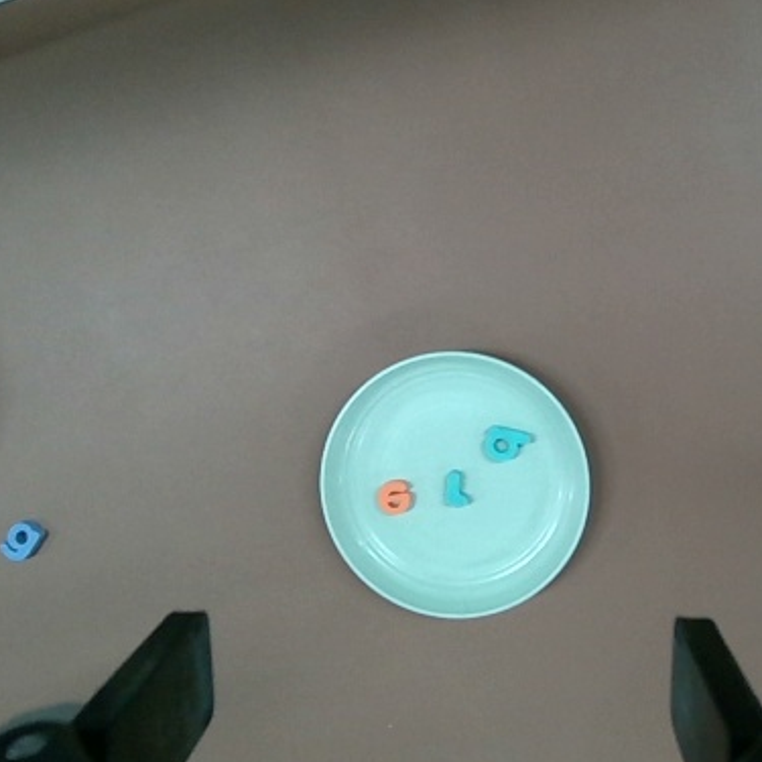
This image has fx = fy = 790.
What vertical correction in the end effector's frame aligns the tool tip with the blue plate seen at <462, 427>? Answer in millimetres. down by 49
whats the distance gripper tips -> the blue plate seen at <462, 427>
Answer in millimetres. 429
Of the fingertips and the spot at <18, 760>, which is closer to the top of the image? the fingertips
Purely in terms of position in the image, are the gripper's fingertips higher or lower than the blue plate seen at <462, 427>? lower
